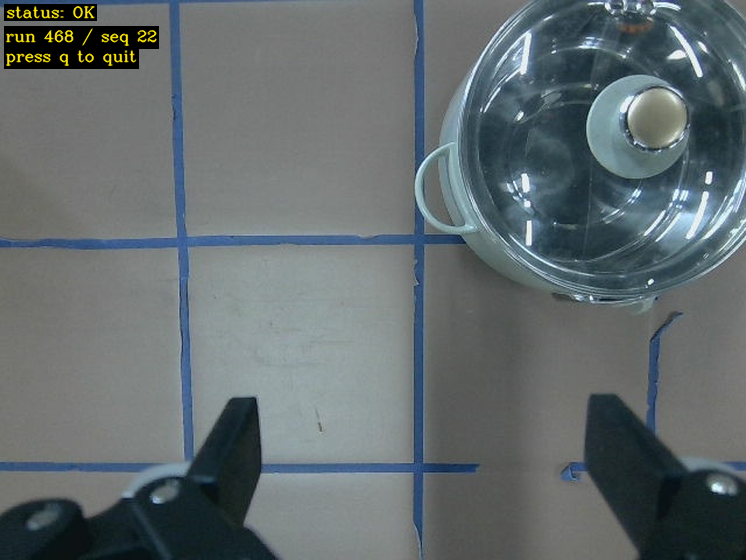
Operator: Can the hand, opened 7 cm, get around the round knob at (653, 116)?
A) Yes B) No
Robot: A
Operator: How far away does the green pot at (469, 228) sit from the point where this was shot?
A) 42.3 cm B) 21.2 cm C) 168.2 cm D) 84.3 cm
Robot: A
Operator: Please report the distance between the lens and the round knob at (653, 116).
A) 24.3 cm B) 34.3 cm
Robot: B
